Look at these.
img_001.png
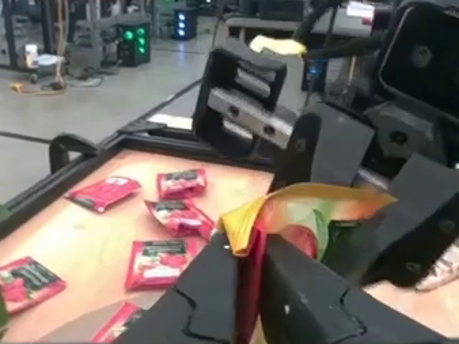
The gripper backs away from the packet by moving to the right.
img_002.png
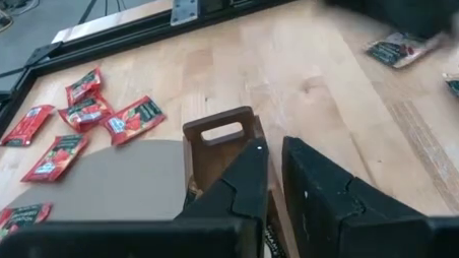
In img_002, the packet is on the left.
